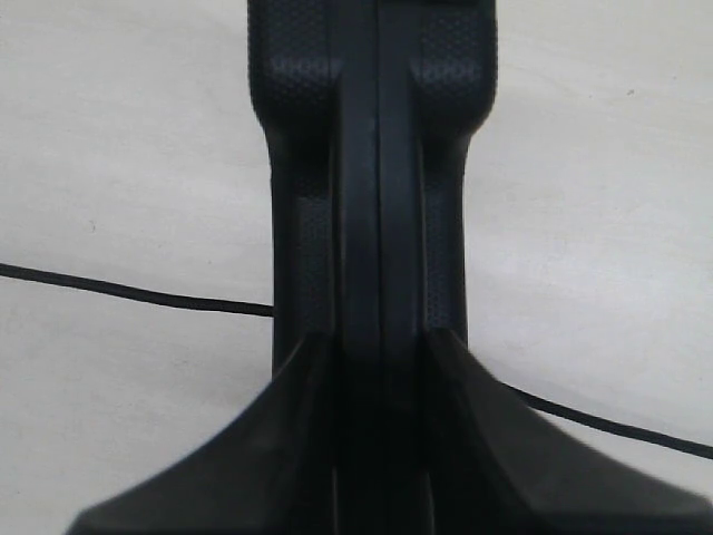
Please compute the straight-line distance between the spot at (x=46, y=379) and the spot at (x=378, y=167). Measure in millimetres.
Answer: 305
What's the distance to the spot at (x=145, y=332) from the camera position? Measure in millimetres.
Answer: 331
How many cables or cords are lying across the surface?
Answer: One cord
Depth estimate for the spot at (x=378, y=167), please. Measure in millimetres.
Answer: 110
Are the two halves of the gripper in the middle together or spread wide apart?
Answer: Together
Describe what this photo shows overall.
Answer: A dark gripper reaches up the middle of the view, with textured pads near the top. Behind it is a pale, lightly marked surface. A thin black cord runs across that surface from left to right and passes behind the gripper.
